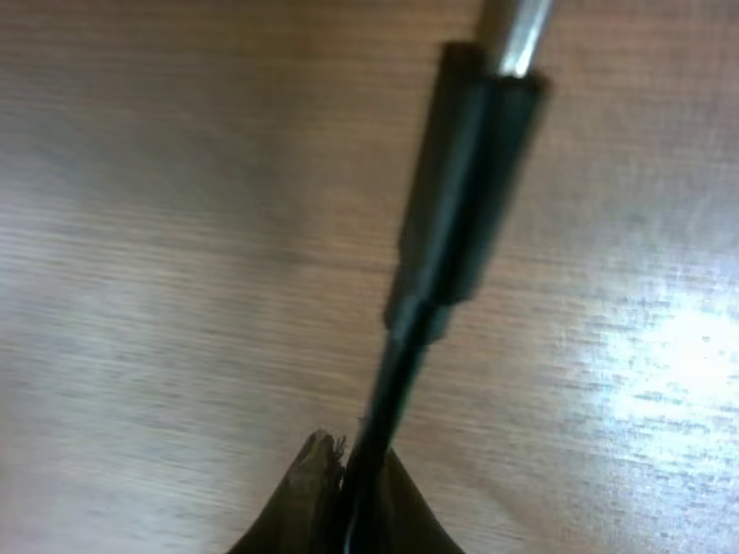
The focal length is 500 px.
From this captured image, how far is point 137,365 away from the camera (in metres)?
0.16

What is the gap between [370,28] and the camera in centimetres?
10.6

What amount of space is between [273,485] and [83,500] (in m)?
0.09

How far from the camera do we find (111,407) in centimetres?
17.5

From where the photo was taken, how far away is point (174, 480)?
0.19 metres

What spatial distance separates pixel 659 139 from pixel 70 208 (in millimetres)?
152

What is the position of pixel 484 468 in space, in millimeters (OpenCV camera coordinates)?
(36, 60, 158)

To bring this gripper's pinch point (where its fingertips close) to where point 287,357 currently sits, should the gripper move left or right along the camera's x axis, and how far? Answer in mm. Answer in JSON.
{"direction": "left", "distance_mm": 22}

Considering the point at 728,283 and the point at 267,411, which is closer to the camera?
the point at 728,283

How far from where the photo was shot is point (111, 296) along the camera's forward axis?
0.500 ft

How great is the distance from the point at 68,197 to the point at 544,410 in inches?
5.87

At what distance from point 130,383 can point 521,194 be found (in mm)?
140

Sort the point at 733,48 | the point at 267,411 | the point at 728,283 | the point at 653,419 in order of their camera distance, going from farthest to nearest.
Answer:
the point at 267,411 → the point at 653,419 → the point at 728,283 → the point at 733,48

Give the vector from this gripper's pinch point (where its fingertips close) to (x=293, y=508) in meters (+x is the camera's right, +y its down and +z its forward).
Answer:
(-0.006, -0.005, -0.031)

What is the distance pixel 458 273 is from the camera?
12.9cm

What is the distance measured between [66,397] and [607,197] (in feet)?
0.61

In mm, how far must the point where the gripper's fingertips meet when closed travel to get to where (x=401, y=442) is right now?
68

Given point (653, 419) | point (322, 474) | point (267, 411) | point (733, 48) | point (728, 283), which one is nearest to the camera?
point (322, 474)

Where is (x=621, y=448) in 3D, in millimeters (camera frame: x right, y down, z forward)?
(72, 49, 146)

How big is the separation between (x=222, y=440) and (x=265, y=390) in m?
0.03

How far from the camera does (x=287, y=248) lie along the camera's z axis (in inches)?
5.30

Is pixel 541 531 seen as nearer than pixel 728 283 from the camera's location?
No

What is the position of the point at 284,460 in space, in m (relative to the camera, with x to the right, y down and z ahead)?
(-0.030, 0.064, 0.172)

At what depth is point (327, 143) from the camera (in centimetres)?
12.0

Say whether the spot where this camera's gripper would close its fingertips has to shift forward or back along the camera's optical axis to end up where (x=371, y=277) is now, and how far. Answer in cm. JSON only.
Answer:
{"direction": "forward", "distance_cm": 3.9}

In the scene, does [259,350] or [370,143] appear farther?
[259,350]

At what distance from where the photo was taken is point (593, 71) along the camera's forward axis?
104mm
